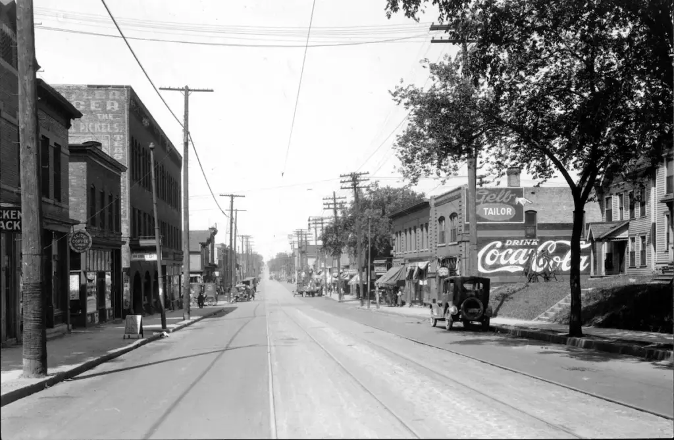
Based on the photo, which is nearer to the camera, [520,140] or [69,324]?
[520,140]

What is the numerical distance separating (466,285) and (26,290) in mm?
18152

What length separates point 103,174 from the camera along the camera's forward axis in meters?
33.4

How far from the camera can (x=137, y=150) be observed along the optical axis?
43.8 m

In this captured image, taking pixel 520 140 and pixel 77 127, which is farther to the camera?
pixel 77 127

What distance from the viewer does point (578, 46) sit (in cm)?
1748

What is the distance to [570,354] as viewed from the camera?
17.5 meters

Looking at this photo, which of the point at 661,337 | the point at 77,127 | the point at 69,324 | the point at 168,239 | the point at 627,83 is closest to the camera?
the point at 627,83

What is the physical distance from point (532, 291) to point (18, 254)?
2563cm

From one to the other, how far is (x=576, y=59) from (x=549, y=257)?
30978 millimetres

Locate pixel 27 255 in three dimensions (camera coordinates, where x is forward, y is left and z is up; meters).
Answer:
(13.17, 6.15, -0.71)

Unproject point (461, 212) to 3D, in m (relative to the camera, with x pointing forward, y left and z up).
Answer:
(45.50, -8.56, 0.54)

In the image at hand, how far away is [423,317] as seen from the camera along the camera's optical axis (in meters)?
37.8

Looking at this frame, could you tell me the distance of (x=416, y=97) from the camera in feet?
65.9

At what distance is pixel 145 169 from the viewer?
4678 centimetres

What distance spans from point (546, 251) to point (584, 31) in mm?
31920

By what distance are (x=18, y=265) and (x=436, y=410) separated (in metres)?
16.1

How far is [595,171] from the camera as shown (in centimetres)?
2086

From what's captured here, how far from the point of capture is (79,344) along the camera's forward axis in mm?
21188

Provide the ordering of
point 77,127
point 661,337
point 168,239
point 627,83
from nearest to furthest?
point 627,83
point 661,337
point 77,127
point 168,239

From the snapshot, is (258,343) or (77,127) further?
(77,127)

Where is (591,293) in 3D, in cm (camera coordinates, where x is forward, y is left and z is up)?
(2908, -1115, -320)

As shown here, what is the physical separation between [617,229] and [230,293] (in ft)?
155
